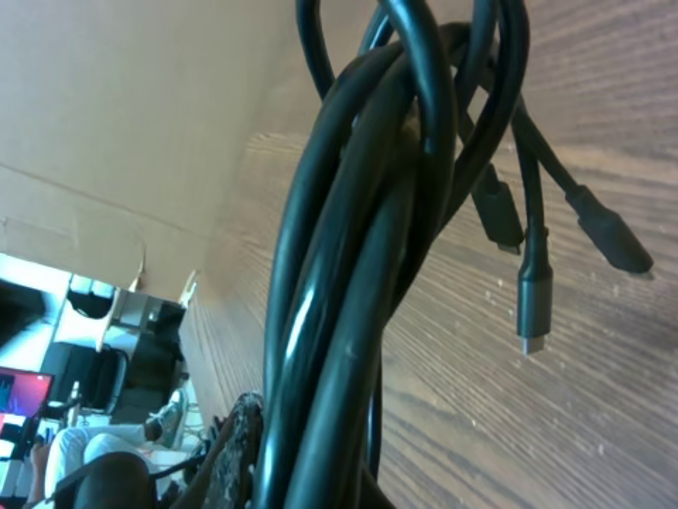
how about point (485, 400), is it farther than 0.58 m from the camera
no
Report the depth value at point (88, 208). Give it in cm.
around 79.8 cm
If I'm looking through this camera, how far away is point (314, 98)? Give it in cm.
around 63.9 cm
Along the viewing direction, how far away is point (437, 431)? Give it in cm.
around 28.3 cm
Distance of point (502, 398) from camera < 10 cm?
no
